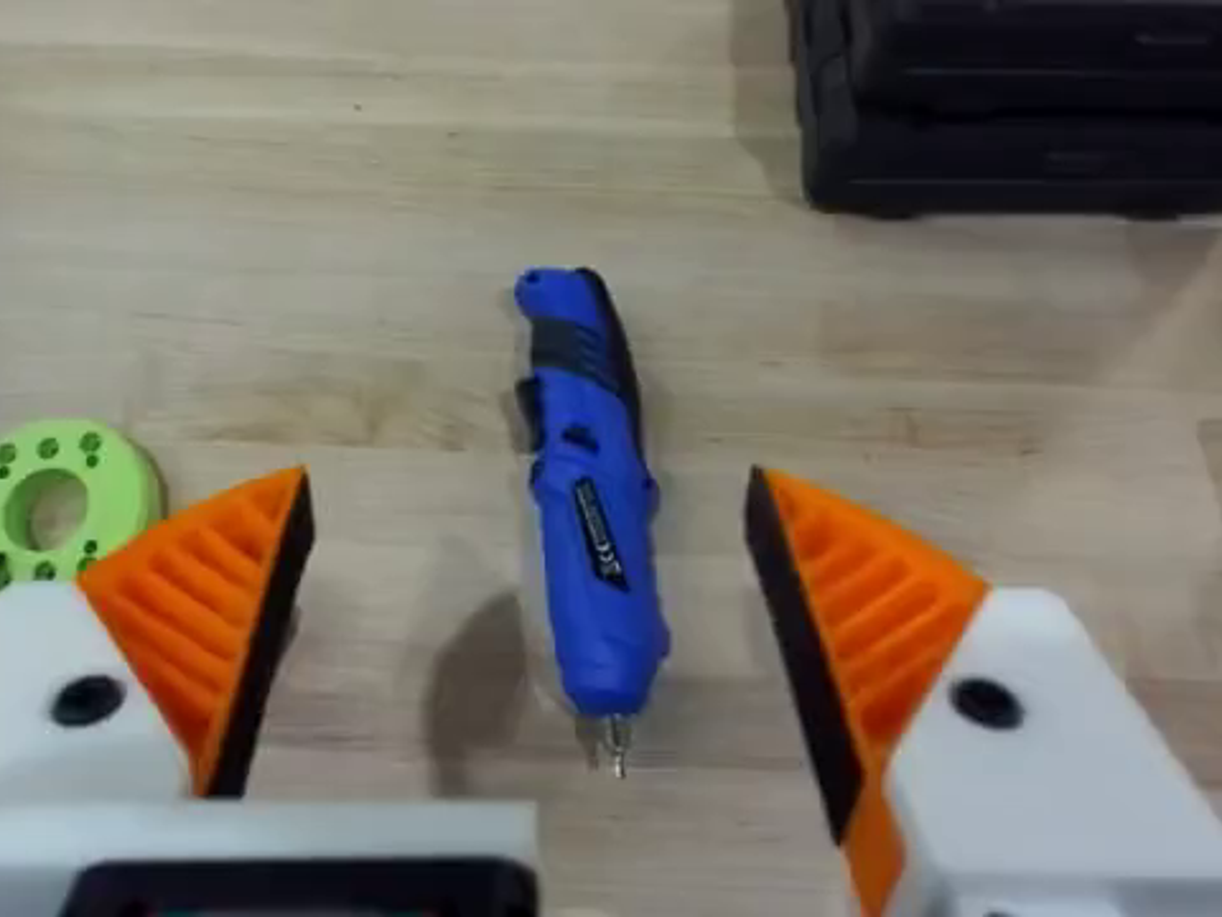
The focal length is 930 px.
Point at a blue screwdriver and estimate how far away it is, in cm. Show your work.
Pixel: (579, 390)
Endpoints: (563, 272), (629, 741)
Span in pixels = √((629 - 563)² + (741 - 272)²) = 474 px
True span ≈ 20.9 cm
Depth = focal length · true span / span in pixels = 930 · 20.9 / 474 = 41.0 cm
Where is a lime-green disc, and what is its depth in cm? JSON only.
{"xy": [59, 449], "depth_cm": 42.1}
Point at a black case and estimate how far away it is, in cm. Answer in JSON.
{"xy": [897, 164], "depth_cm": 43.8}
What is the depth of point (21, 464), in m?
0.419
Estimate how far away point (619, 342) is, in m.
0.426
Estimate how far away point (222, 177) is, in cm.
48.9
